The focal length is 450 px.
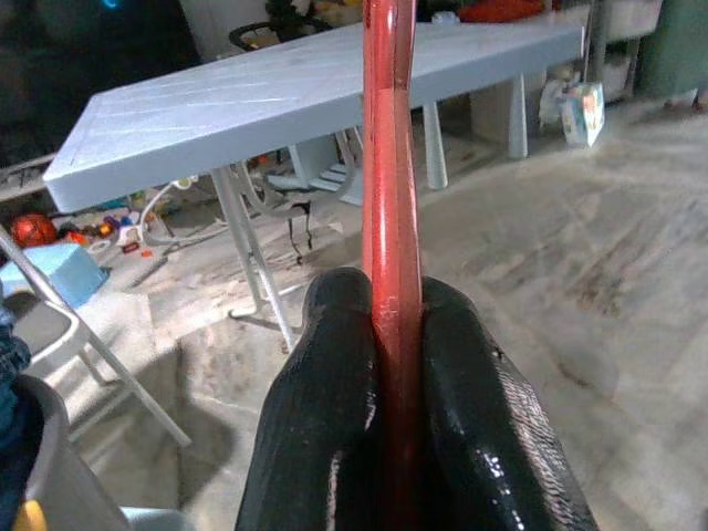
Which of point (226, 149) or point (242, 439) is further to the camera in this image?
point (242, 439)

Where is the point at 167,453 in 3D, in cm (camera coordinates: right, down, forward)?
(-43.3, 43.4, 102.7)

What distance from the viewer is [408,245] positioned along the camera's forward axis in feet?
0.274

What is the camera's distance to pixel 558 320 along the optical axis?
3.717 feet

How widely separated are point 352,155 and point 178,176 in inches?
32.07

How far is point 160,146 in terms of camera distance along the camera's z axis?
0.501 metres

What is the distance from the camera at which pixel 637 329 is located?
1065 millimetres

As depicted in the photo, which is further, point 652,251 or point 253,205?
point 652,251

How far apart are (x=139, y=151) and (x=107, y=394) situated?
3.046 feet

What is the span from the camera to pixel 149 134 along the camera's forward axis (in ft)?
1.853

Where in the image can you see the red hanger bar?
(389, 199)

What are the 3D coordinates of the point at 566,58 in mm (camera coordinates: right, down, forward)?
(306, -300, 660)

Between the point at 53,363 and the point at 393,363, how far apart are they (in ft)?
3.040

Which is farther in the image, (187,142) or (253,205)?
(253,205)

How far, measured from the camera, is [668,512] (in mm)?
760

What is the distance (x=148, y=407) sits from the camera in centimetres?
100.4

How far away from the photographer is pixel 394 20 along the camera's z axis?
103 mm

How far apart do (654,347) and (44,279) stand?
1.355 meters
